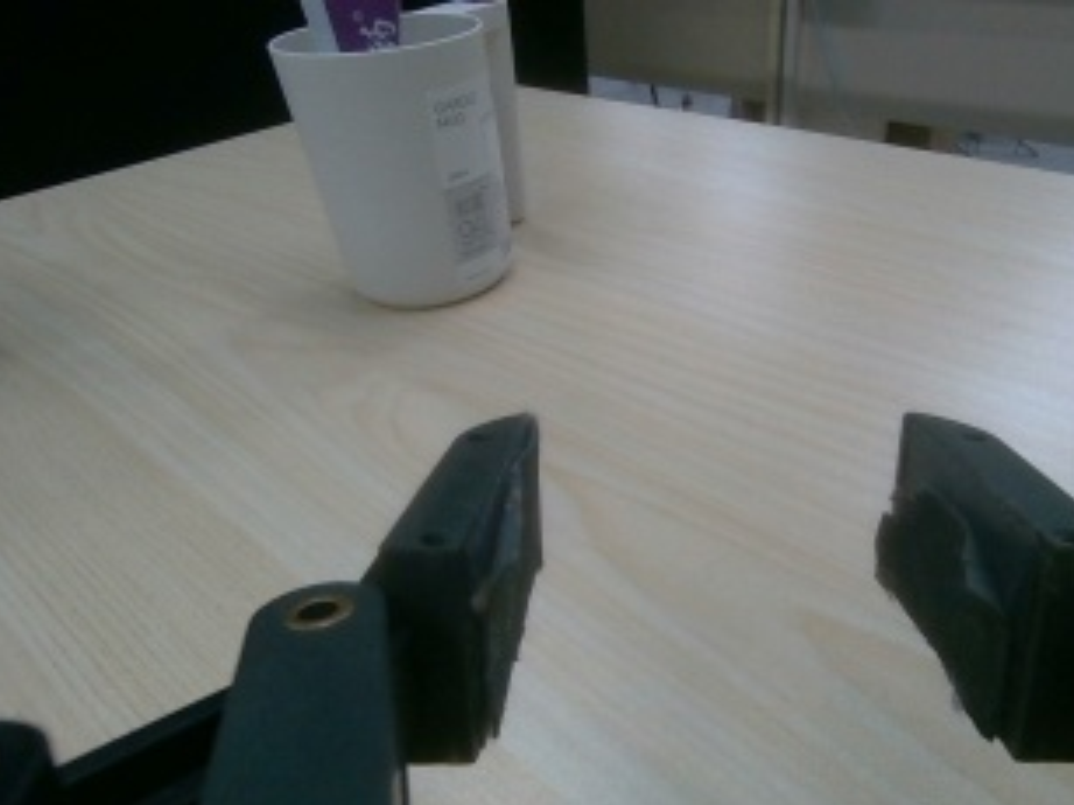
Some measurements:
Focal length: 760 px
Can you tell whether the cup at column 390, row 106 is broader than 3 centimetres? Write 1 for yes and 0 for no.
Answer: 1
